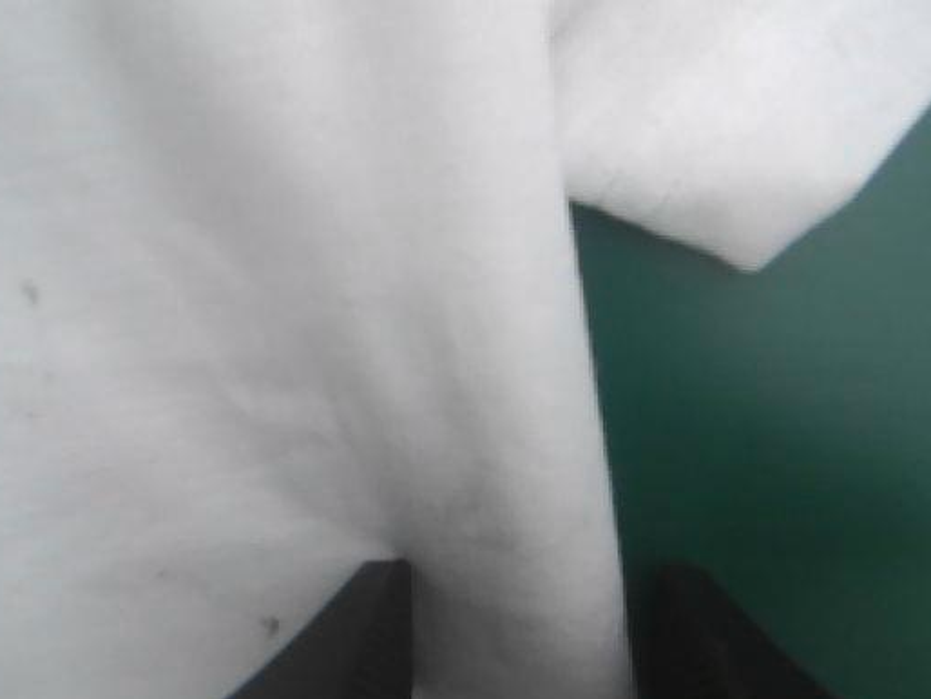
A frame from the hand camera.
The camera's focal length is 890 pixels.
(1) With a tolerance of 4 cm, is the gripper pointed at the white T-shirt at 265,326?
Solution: nope
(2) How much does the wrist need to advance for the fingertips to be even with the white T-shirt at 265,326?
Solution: 0.4 in
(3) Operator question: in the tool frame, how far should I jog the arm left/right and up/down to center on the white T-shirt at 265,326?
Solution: left 1.4 in, up 1.6 in
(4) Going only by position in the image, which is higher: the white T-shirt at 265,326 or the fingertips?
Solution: the white T-shirt at 265,326
